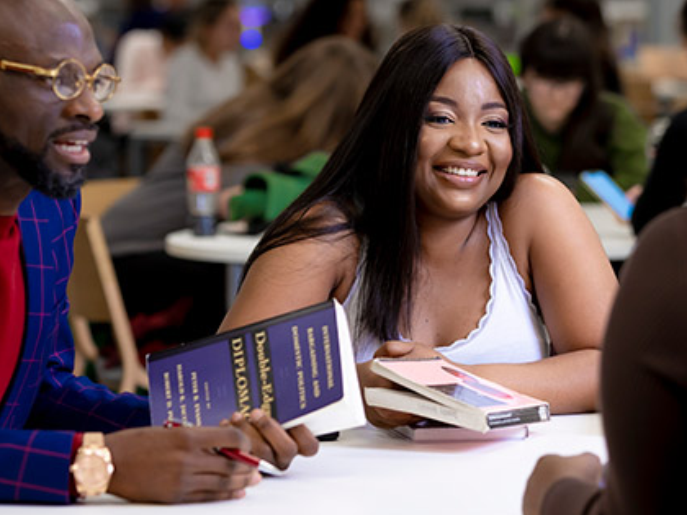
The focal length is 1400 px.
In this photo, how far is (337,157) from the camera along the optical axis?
2.27m

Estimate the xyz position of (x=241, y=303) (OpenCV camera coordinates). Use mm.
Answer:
(-156, 70, 2152)

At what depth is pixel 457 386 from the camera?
6.07 feet

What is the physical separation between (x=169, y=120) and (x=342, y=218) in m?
7.19

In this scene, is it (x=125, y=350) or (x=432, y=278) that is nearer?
(x=432, y=278)

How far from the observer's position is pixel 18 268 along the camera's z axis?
1723 mm

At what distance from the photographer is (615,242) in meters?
3.91

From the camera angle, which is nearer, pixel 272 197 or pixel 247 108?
pixel 272 197

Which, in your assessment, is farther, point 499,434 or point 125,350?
point 125,350

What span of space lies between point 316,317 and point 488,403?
0.30 m

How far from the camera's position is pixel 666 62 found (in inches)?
420

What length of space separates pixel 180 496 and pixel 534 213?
0.93 m

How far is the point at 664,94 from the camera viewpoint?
9.27 m

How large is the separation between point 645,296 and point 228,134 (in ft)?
11.6

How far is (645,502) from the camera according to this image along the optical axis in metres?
1.24

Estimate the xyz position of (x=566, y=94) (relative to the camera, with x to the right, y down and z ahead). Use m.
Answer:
(0.81, -0.59, 5.02)

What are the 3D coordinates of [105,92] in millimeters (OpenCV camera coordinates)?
(-275, -191, 1628)

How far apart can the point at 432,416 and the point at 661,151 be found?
7.11 ft

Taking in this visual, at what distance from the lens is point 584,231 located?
224 cm

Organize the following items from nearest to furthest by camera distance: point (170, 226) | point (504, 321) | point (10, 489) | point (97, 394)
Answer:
point (10, 489) < point (97, 394) < point (504, 321) < point (170, 226)

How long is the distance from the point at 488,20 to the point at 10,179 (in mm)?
11389

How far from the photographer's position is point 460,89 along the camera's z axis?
2.22 metres

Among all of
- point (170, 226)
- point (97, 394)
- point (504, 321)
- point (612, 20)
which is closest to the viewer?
point (97, 394)
